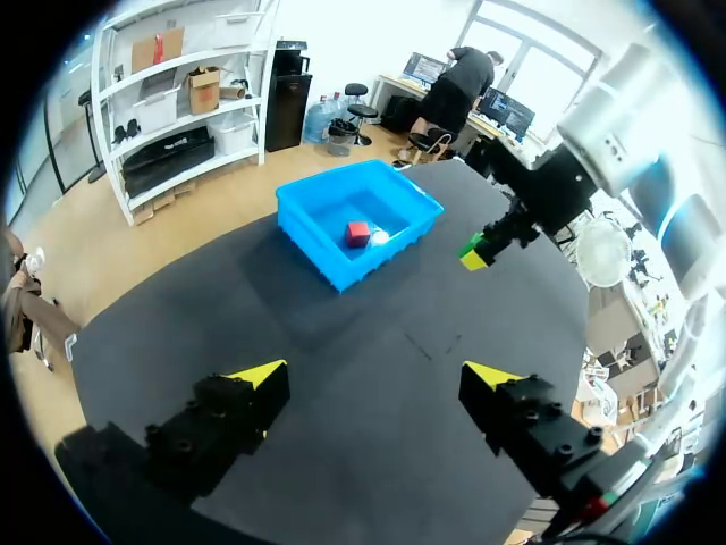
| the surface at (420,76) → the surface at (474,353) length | 283.5 cm |
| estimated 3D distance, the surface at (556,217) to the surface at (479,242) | 9.8 cm |
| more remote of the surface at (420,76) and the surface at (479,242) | the surface at (420,76) |
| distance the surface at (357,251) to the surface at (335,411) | 23.4 cm |
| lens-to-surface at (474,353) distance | 32.7 cm |
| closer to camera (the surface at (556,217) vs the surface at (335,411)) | the surface at (556,217) |
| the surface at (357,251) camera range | 37.0 cm |
